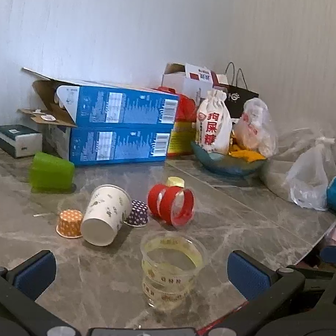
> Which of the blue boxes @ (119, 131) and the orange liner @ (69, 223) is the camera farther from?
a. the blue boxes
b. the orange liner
a
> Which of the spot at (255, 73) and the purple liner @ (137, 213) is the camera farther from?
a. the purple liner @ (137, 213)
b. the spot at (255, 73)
b
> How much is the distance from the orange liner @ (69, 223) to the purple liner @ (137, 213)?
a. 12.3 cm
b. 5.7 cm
a
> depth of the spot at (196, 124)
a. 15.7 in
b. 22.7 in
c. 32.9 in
c
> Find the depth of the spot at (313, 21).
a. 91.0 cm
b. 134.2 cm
a
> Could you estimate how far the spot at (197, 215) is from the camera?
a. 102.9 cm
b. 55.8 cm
b
